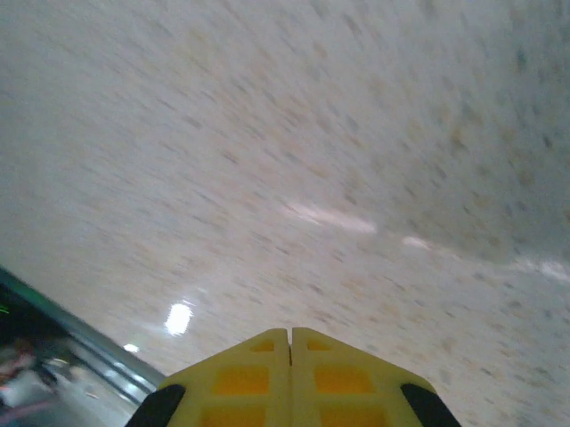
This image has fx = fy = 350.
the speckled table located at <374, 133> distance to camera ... 0.109 meters.
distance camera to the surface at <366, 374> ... 0.068 meters.
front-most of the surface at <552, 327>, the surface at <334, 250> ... The surface at <552, 327>.
